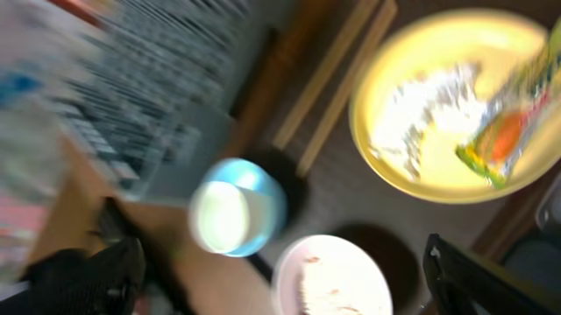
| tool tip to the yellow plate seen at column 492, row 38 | 12 inches |
